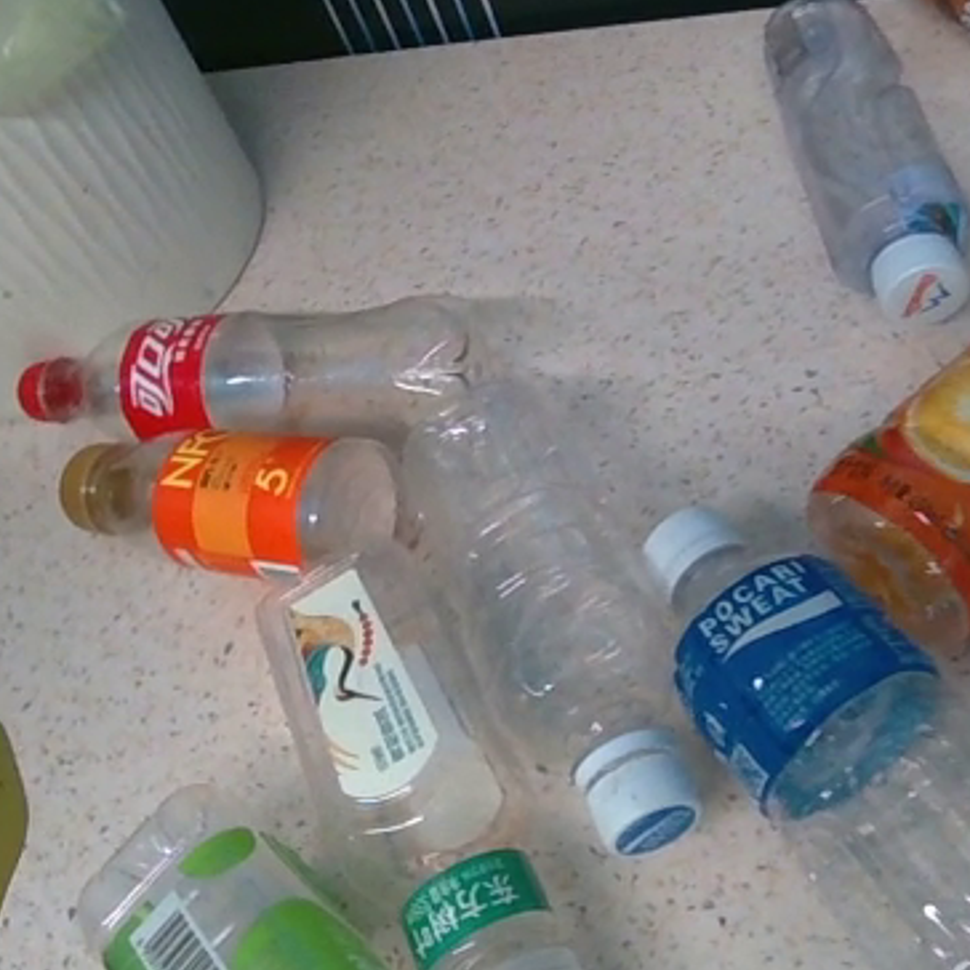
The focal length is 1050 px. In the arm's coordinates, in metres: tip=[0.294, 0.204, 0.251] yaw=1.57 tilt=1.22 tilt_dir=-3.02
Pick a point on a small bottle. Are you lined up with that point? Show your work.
Small bottle: at (891, 211)
Going straight down, the gripper lands: below the image
Gap right in the image ≈ 0.081 m
Gap up in the image ≈ 0.268 m
Image right, in the arm's axes = (cos(yaw), sin(yaw)) = (cos(1.57), sin(1.57)) = (0.001, 1.000)
Image up, in the arm's axes = (-sin(yaw), cos(yaw)) = (-1.000, 0.001)
Move = gap right × image right + gap up × image up = 0.081 × (0.001, 1.000) + 0.268 × (-1.000, 0.001) = (-0.268, 0.081) m
New position = tip + move = (0.294, 0.204) + (-0.268, 0.081) = (0.026, 0.285) m
Length of the move = √((-0.268)² + 0.081²) = 0.280 m
Lined up (within 0.02 m)? 0.280 ≥ 0.02, so no
